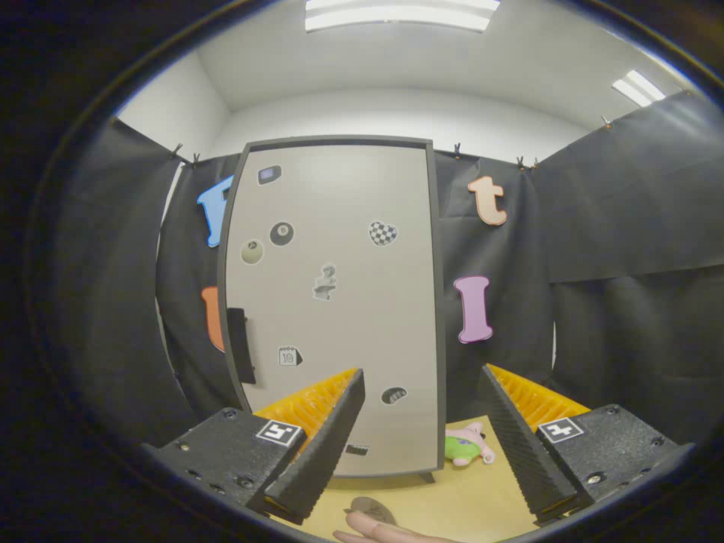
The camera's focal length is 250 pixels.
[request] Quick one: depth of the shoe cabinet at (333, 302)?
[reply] about 37.9 cm
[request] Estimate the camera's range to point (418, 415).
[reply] about 35.7 cm
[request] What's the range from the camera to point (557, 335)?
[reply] about 72.9 cm
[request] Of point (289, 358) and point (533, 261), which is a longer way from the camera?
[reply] point (533, 261)
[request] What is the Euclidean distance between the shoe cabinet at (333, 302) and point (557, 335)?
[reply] about 91.7 cm
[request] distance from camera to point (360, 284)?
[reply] about 38.3 cm
